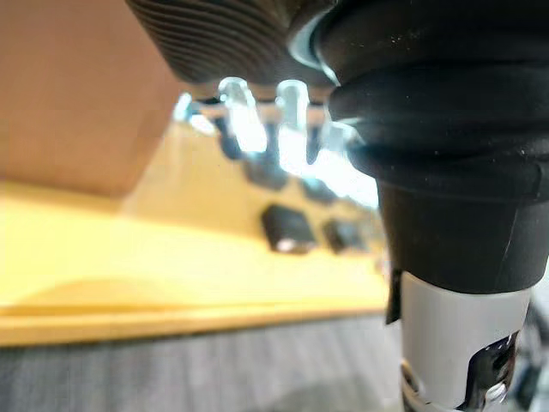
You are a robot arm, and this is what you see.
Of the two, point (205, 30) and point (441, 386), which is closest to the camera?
point (205, 30)
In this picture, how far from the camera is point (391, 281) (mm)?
97 mm
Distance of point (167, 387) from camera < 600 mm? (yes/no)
yes
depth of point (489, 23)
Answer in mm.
48 mm
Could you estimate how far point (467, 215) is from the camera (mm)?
64 mm
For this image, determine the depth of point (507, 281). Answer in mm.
66 mm
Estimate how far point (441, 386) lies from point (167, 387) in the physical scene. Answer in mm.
479 mm
